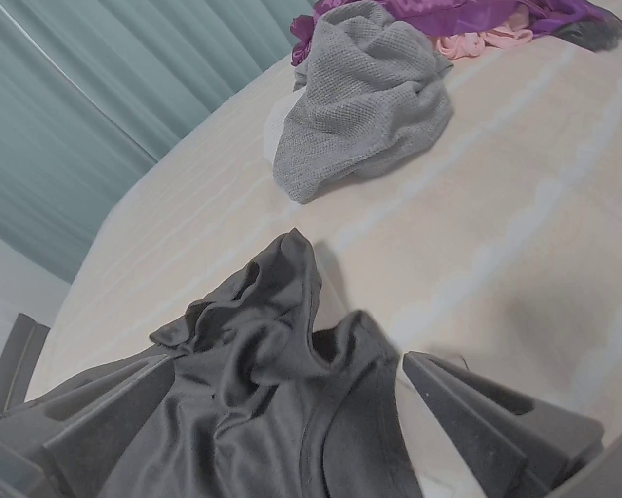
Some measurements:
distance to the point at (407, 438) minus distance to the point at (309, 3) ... -839 mm
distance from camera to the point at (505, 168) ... 143 mm
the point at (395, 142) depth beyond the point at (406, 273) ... 24 mm
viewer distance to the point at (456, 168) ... 165 mm
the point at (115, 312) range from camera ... 334 mm
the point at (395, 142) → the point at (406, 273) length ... 93 mm
